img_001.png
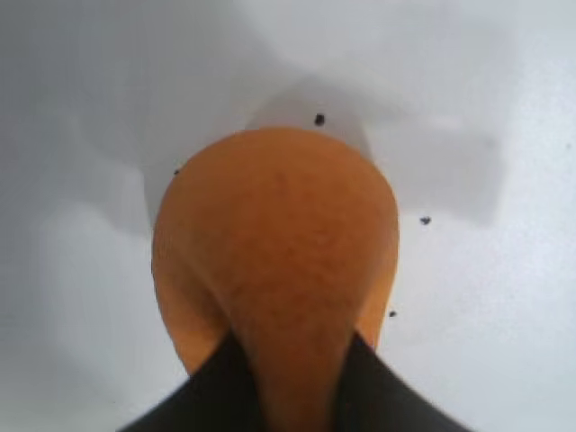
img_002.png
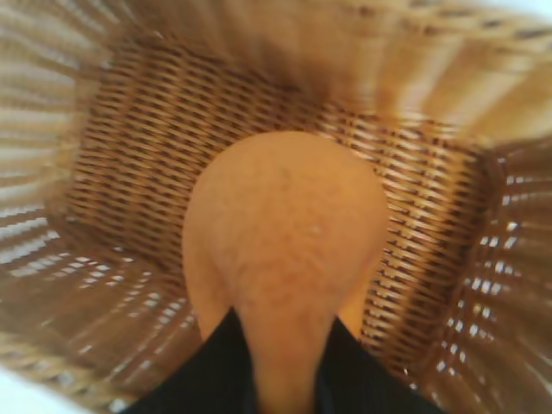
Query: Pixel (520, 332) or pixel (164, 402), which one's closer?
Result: pixel (164, 402)
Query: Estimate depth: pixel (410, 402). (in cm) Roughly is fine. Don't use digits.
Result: seven centimetres
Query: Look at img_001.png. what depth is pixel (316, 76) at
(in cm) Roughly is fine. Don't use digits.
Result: fourteen centimetres
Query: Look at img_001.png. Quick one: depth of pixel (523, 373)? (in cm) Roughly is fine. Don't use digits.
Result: eighteen centimetres
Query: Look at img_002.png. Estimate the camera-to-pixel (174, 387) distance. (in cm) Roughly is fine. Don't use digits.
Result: seven centimetres
